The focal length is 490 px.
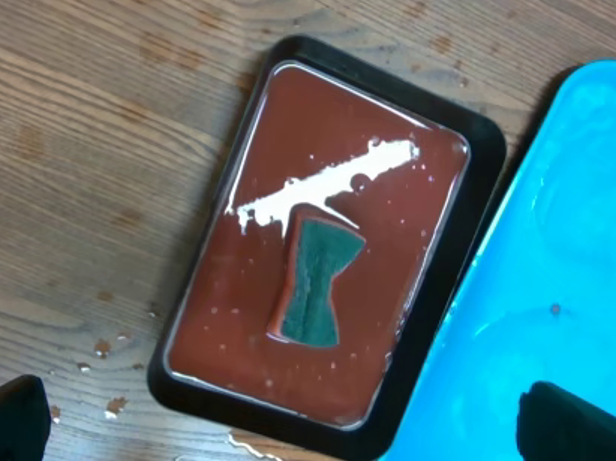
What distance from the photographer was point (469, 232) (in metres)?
0.38

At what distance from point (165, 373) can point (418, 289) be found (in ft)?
0.68

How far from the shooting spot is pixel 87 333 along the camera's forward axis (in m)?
0.35

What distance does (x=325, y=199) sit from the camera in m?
0.37

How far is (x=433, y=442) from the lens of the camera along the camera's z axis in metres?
0.41

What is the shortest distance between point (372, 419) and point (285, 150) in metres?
0.22

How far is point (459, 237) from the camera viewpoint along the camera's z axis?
0.39 m

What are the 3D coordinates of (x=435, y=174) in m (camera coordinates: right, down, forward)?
(0.099, -0.044, 0.387)

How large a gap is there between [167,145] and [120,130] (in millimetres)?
34

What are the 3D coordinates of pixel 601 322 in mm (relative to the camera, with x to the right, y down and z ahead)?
(253, 79, 428)

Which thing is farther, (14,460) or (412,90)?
(412,90)

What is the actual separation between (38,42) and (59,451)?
0.30 m

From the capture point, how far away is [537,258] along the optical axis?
41.1 centimetres

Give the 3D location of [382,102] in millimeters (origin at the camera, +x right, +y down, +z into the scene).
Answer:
(56, -97, 372)

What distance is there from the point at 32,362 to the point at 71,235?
0.321 ft

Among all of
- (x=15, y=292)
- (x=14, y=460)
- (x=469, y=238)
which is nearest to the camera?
(x=14, y=460)

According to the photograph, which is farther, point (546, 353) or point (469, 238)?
point (546, 353)

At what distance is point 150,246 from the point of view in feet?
1.16

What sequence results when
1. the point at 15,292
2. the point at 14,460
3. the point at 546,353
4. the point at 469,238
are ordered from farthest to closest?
the point at 546,353
the point at 469,238
the point at 15,292
the point at 14,460

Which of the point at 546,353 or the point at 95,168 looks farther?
the point at 546,353

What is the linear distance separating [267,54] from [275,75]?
1.8 centimetres

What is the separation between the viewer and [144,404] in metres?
0.36

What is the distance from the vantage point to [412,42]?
0.38 meters
